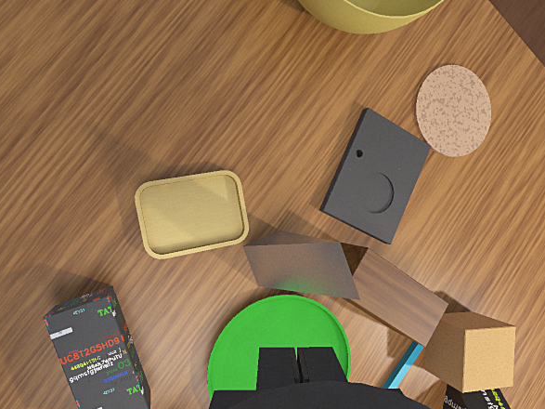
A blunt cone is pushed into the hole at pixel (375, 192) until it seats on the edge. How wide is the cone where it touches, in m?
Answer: 0.043 m
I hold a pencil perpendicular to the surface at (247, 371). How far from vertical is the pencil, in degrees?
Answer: 0 deg
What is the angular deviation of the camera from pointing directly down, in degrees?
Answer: 16 deg
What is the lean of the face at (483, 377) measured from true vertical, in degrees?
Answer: 90 deg
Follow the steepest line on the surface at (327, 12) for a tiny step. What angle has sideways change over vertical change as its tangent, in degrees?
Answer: 9 deg
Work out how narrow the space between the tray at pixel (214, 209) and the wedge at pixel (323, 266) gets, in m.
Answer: 0.007 m
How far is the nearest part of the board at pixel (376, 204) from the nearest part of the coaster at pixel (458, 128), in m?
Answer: 0.004 m
